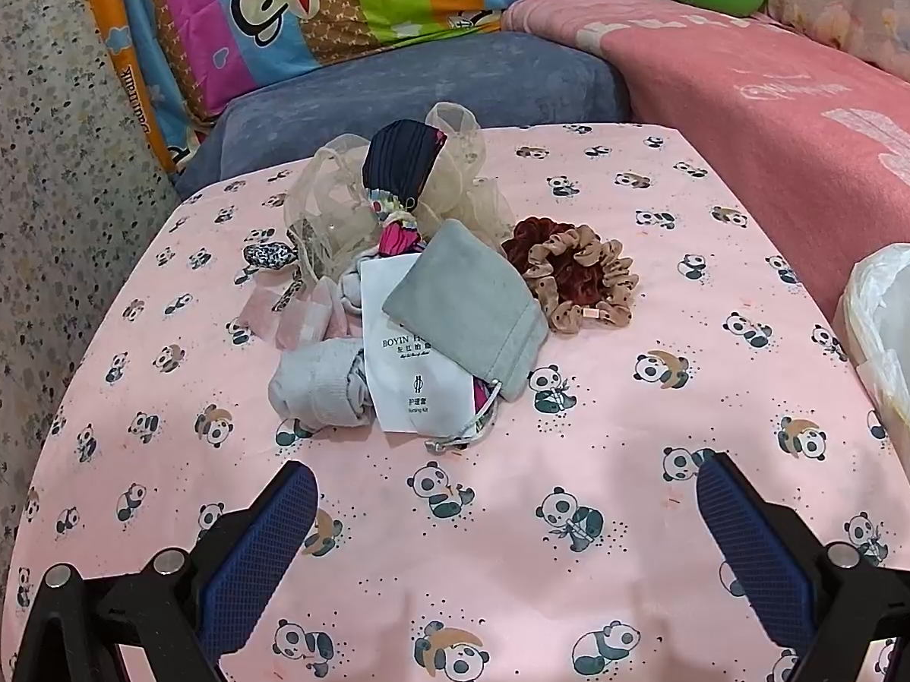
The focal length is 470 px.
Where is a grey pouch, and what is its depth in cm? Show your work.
Location: (462, 298)
Endpoints: (415, 262), (537, 352)
Apparent span = sqrt((537 - 415)^2 + (352 - 262)^2) = 152 px
Physical span: about 9.3 cm
Distance from the camera = focal length * physical span / apparent span = 470 * 9.3 / 152 = 28.8 cm
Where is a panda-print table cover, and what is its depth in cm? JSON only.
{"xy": [512, 626], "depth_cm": 18.6}
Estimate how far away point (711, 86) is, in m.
0.56
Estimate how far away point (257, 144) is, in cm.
60.7
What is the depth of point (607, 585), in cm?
19.7
